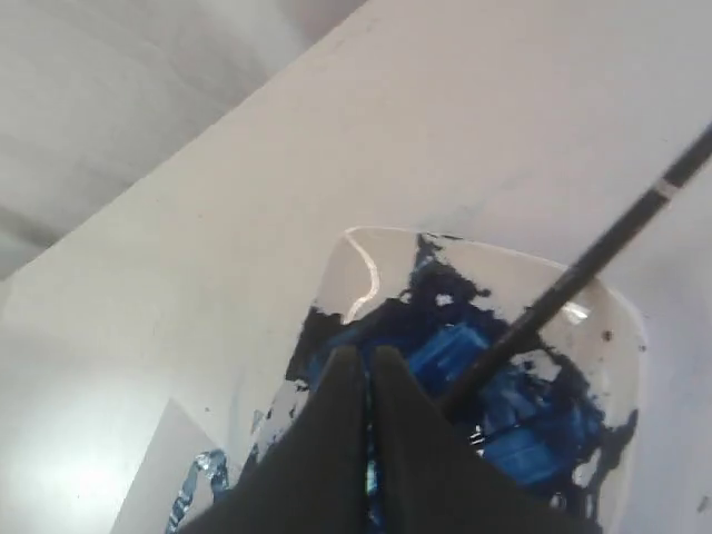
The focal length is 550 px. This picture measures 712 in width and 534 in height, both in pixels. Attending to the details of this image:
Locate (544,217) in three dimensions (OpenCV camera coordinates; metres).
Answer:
(0.109, -0.015, 0.315)

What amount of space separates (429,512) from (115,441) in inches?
24.79

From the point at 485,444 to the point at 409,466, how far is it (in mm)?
241

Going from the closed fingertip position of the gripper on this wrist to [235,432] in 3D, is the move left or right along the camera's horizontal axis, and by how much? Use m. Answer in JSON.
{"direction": "left", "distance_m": 0.101}

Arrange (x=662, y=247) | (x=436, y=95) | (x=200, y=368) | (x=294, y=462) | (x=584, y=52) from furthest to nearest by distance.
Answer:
1. (x=200, y=368)
2. (x=436, y=95)
3. (x=584, y=52)
4. (x=662, y=247)
5. (x=294, y=462)

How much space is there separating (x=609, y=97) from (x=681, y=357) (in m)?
0.15

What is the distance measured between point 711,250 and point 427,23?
28.8cm

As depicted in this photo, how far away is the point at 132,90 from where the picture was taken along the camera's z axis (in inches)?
32.33

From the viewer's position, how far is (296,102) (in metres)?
0.57

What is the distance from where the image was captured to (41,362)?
878 millimetres

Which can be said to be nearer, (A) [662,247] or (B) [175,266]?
(A) [662,247]

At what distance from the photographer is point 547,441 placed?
27.1cm

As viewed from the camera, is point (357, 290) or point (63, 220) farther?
point (63, 220)

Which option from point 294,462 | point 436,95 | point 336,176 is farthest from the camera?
point 336,176

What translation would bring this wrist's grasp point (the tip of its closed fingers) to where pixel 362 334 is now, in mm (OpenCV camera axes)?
(3, 29, 264)

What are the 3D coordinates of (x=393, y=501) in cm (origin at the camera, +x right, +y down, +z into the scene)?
(0.5, 3.1, 6.7)

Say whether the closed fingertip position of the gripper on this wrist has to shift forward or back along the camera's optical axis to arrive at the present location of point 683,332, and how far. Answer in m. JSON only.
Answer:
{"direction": "forward", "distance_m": 0.127}

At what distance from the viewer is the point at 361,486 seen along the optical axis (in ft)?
0.30

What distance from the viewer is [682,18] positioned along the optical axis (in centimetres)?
29.0

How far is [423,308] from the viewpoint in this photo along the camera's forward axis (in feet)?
1.16

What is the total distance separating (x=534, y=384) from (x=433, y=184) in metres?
0.16

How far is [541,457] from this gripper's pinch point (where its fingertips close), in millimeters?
189

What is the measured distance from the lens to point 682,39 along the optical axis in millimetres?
287

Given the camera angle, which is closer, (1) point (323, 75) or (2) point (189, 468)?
(2) point (189, 468)

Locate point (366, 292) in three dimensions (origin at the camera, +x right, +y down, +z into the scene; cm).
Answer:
(0.8, 3.4, 39.0)

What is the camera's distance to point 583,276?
254 mm

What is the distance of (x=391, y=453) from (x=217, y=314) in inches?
19.17
